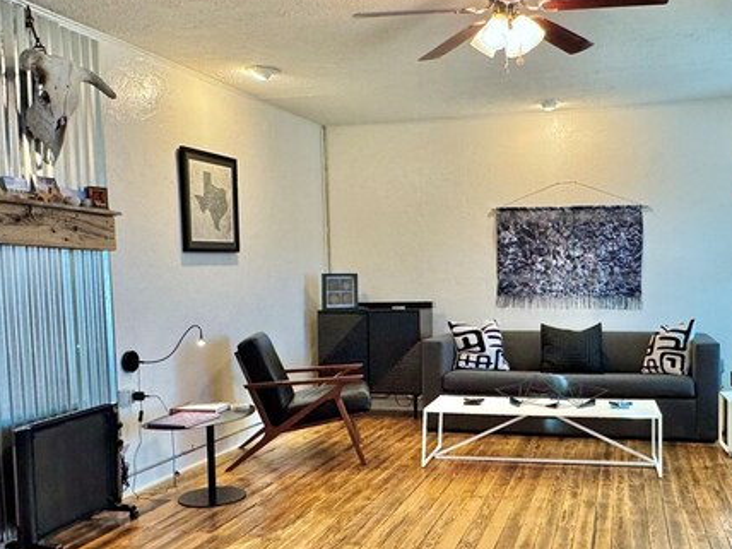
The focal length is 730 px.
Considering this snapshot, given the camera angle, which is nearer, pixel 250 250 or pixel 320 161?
pixel 250 250

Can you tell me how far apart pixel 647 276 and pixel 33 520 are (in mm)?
4670

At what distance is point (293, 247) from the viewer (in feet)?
20.1

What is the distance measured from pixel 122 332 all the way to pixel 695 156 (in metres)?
4.45

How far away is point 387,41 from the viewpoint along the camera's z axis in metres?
4.15

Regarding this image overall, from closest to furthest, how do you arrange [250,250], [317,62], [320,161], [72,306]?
[72,306] → [317,62] → [250,250] → [320,161]

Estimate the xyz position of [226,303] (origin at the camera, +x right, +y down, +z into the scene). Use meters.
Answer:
(-0.95, 0.21, 5.15)

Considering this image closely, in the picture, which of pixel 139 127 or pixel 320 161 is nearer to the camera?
pixel 139 127

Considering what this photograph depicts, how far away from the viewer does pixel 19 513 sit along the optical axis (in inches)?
127

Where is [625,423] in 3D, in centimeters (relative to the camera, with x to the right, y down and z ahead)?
(182, 104, 497)

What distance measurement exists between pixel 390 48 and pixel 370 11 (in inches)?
24.8

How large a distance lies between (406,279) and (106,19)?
341 cm

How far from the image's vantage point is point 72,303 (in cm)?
375

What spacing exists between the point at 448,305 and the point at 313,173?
1656 mm

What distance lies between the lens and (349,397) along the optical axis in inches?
185

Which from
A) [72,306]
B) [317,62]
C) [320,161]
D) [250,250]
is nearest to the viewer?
[72,306]

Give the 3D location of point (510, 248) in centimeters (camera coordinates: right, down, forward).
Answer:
(124, -22, 620)

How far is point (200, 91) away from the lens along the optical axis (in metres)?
4.96

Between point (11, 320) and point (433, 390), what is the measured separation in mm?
2991

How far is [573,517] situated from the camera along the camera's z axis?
3465mm

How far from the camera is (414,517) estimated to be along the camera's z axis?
3579 mm

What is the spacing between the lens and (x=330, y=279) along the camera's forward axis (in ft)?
20.7

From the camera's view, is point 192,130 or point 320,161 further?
point 320,161
